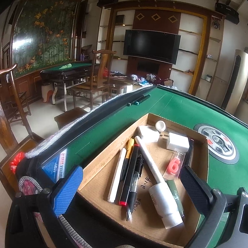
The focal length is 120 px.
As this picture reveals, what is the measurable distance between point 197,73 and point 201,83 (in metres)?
0.24

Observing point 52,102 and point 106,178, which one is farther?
point 52,102

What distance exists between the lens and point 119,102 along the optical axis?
0.47 m

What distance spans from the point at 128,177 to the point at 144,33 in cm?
276.5

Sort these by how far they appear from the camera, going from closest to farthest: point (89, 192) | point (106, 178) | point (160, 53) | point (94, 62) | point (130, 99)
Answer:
point (89, 192) → point (106, 178) → point (130, 99) → point (94, 62) → point (160, 53)

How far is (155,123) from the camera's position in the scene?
0.36 metres

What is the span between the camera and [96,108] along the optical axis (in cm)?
40.2

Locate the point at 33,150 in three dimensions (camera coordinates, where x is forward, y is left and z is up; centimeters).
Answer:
(22.1, 22.4, -5.9)

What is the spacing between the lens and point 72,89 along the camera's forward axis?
1555mm

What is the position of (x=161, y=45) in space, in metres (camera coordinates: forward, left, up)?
(1.947, -0.746, 1.641)

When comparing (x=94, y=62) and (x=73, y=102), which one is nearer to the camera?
(x=94, y=62)

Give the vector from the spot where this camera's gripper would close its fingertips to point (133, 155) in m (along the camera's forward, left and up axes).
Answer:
(0.116, -0.012, -0.022)

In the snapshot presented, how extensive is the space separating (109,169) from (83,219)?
113 millimetres

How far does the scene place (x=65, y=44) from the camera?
2356 millimetres

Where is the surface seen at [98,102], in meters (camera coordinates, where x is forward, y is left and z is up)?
(1.991, 0.447, 0.371)

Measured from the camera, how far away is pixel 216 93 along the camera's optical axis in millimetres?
1760

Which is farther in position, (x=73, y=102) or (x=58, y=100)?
(x=58, y=100)

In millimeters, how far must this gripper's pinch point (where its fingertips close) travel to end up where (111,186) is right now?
91

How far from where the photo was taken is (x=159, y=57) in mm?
2105

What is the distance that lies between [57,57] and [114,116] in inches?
124.04

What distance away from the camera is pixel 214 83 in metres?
1.70

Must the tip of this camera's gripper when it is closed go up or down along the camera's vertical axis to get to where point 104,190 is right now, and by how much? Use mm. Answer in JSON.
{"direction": "down", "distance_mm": 74}

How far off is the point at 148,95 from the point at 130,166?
0.44 meters

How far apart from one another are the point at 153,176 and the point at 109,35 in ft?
10.78

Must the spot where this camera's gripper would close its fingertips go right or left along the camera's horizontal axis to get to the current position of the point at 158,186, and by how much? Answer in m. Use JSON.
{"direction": "right", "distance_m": 0.047}

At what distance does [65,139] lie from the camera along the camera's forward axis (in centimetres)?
27.8

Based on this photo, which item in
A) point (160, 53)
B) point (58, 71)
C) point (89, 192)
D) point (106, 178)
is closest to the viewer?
point (89, 192)
